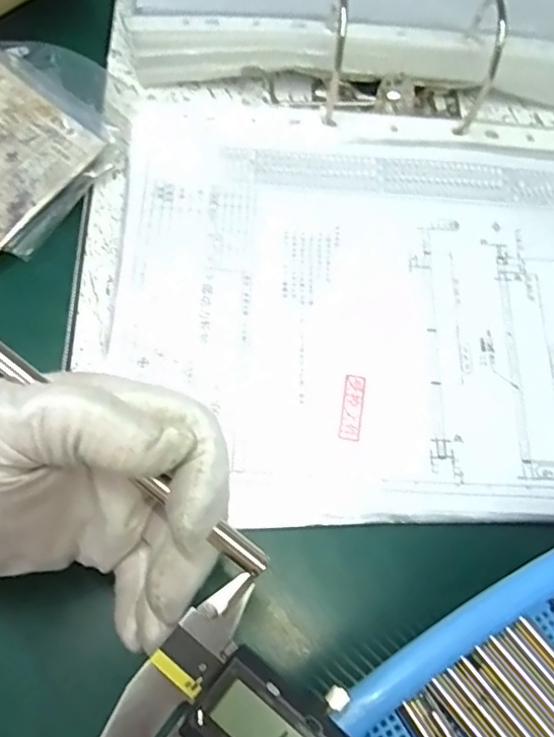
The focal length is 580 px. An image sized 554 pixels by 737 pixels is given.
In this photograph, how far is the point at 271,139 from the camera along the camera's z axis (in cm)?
34.3

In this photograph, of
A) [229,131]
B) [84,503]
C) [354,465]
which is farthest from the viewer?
[229,131]

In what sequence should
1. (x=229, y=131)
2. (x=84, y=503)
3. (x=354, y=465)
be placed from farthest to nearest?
(x=229, y=131), (x=354, y=465), (x=84, y=503)

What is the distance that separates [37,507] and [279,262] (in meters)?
0.186

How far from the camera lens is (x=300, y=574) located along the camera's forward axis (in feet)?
0.854

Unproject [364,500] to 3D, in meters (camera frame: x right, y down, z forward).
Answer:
(0.040, 0.062, 0.263)

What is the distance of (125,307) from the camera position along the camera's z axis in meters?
0.296

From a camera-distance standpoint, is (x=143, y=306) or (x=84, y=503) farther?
(x=143, y=306)

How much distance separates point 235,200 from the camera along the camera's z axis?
0.329m

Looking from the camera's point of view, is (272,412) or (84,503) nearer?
(84,503)

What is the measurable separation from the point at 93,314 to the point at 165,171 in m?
0.092

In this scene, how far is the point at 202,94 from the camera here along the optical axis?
364mm

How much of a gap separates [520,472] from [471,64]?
0.787ft

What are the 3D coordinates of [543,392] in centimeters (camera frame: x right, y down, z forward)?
(13.3, 1.4, 29.3)

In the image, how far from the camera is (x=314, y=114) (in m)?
0.349

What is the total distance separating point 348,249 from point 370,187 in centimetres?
4.4

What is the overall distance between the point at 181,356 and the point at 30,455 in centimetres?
12.8

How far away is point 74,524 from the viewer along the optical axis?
0.198 meters

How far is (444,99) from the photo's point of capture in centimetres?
37.5

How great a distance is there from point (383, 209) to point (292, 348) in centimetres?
10.2

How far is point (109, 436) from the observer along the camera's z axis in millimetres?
163

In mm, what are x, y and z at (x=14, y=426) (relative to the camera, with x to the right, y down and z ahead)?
(-73, 17, 158)
